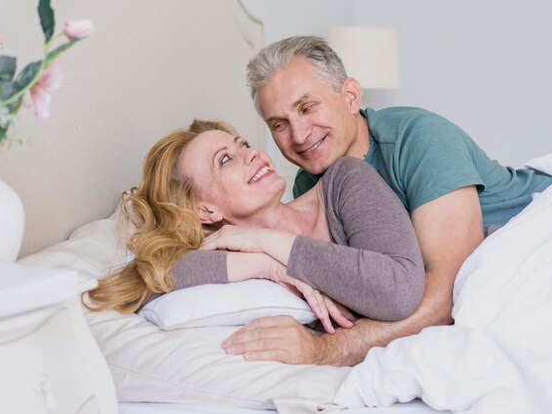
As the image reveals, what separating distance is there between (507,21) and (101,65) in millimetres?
3034

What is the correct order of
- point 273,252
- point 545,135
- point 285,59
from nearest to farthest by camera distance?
point 273,252 → point 285,59 → point 545,135

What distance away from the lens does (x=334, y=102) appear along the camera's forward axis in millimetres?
2032

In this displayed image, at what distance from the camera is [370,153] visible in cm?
199

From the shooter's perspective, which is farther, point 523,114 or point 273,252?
point 523,114

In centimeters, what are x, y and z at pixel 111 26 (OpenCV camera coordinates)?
(-47, -52, 208)

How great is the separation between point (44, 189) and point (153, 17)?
2.67 feet

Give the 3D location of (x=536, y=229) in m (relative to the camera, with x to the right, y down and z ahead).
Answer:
(0.54, 0.05, 1.51)

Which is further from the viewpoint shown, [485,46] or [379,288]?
[485,46]

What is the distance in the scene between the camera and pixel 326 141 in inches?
78.8

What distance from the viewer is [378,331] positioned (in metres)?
1.52

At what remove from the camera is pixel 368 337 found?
1518mm

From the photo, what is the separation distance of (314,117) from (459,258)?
2.02 ft

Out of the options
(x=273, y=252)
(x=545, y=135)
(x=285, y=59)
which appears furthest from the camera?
(x=545, y=135)

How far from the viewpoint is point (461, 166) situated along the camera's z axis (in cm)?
168

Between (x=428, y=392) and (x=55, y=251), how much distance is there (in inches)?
33.9

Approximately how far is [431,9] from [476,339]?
3.55m

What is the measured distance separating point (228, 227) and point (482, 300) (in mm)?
601

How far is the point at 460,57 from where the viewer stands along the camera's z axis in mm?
4445

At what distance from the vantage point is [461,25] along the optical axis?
174 inches

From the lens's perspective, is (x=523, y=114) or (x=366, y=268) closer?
(x=366, y=268)

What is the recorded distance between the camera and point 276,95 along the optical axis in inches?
78.7

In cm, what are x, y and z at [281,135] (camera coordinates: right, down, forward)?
(2, -20, 208)
